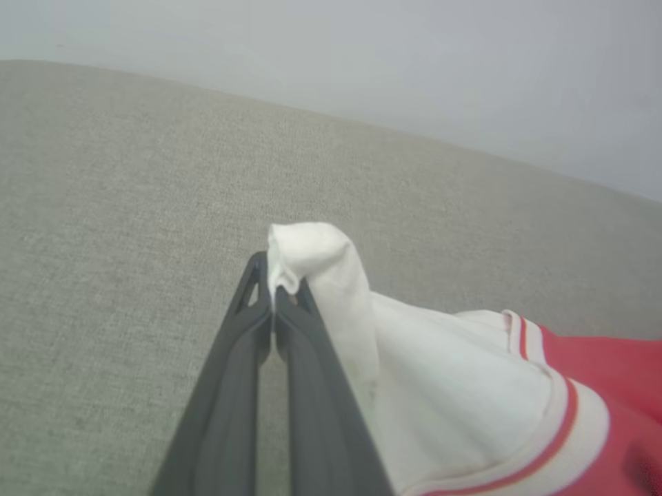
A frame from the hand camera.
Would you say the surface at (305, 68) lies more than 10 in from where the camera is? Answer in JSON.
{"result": true}
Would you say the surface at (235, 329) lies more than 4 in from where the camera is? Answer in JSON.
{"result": false}
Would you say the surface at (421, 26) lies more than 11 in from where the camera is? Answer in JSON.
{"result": true}
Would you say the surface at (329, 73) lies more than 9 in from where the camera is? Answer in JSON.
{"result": true}
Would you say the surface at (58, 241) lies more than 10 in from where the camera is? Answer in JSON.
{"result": false}
